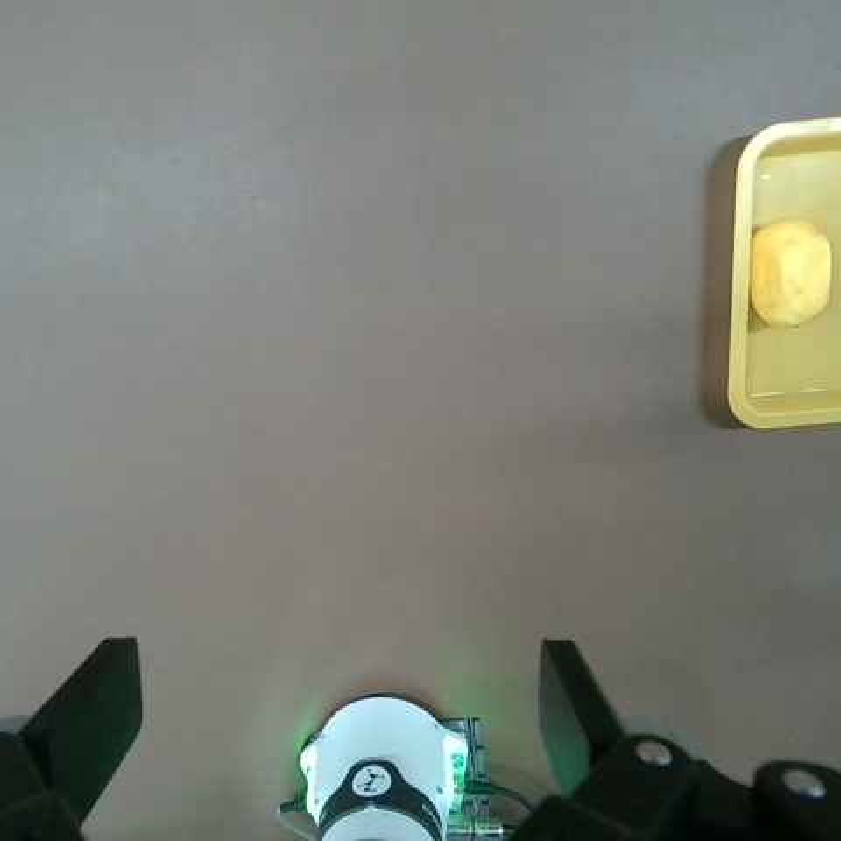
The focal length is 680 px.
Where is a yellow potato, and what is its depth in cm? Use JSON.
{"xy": [789, 281], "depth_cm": 57.2}
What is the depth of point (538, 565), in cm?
68.7
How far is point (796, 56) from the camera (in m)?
0.563
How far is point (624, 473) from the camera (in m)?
0.659
